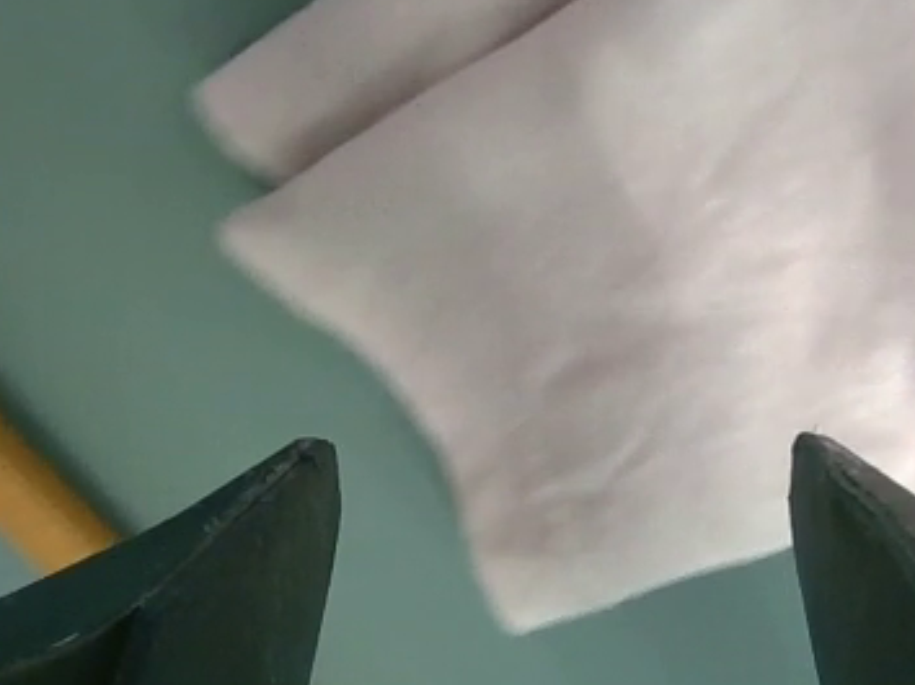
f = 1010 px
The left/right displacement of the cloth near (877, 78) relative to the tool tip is 5.4 centimetres right.
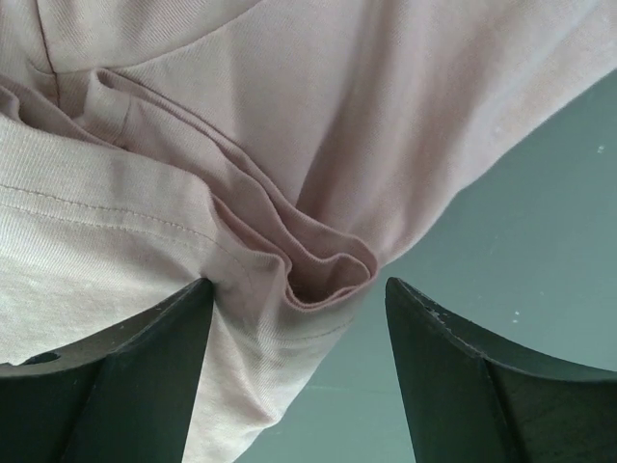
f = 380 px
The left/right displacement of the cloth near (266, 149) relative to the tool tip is 1.1 centimetres left.
